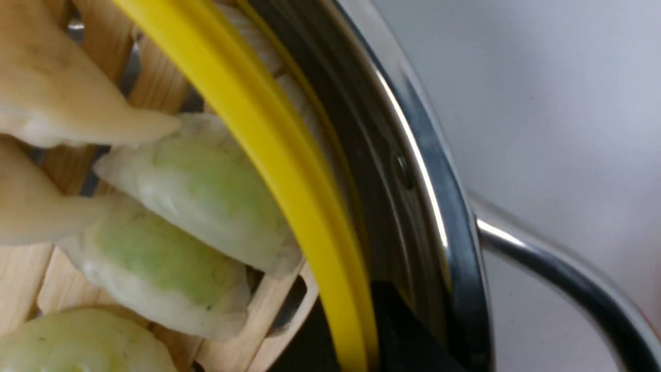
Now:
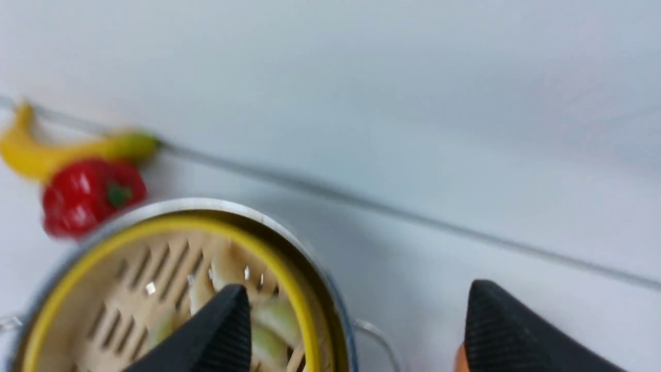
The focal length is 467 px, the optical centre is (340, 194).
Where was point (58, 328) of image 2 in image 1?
out of view
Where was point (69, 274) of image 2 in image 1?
out of view
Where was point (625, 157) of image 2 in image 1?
out of view
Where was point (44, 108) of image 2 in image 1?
out of view
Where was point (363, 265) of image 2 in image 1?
[447, 55]
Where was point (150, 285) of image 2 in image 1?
out of view
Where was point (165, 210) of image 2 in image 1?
out of view
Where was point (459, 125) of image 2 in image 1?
out of view
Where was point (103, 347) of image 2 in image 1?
out of view
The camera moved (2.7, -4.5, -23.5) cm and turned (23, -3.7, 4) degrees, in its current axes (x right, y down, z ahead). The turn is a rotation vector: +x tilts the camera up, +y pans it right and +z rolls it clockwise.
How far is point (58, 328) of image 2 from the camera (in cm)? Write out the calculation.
Match in image 1: out of view, so can't triangulate
Depth ≈ 33.0 cm
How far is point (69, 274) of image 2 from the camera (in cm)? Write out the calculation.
Match in image 1: out of view, so can't triangulate
Depth ≈ 33.6 cm
